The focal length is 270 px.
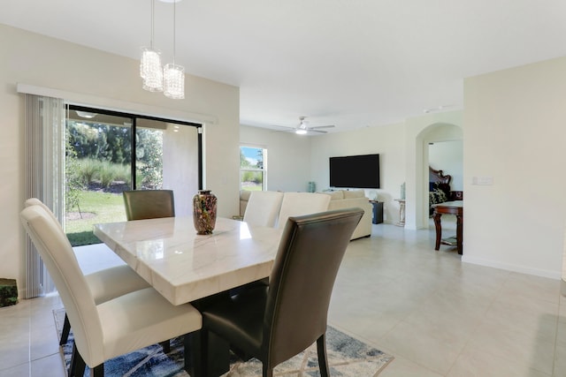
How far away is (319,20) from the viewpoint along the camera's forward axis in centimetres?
234

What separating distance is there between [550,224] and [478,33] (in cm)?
228

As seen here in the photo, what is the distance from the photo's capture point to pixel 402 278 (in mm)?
3035

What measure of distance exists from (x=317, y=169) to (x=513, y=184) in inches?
215

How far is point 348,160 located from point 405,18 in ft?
17.4

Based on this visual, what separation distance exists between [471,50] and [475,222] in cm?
211

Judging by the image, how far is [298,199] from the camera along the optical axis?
7.64 ft

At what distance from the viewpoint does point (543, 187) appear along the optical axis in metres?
3.11

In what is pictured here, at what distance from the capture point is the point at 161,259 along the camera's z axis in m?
1.20

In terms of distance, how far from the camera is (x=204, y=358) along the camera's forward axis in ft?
4.27

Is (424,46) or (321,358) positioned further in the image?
(424,46)

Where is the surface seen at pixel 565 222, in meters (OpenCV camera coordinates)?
(3.04, 0.36, 2.93)

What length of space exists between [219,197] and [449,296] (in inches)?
118

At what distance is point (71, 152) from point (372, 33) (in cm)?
333

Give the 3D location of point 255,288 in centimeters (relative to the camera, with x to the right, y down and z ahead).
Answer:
(-16, 58, 158)

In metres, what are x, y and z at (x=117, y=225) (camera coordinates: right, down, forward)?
(-1.29, 0.29, 2.12)

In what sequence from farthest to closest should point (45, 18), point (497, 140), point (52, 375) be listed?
1. point (497, 140)
2. point (45, 18)
3. point (52, 375)

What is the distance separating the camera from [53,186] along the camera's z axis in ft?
8.65

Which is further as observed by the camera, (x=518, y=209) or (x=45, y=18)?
(x=518, y=209)

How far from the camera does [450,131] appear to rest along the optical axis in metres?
5.89

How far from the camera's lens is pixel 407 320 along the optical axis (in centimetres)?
215

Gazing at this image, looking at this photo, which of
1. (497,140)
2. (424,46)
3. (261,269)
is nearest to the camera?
(261,269)

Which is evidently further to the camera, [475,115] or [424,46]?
[475,115]
